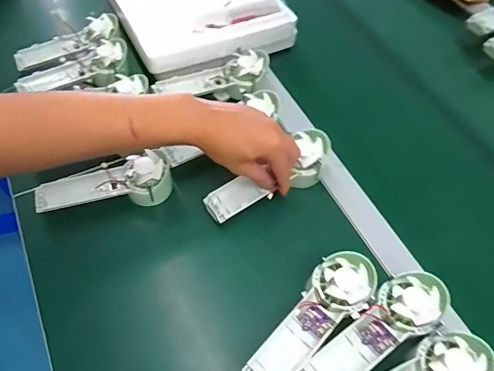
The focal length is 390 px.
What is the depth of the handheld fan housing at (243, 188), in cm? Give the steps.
Opposite edges: (215, 221), (329, 139)
Actual span ~ 18.2 cm
Apparent span = sqrt((329 - 215)**2 + (221 - 139)**2) = 140 px
Depth = focal length * actual span / apparent span = 390 * 18.2 / 140 = 50.7 cm
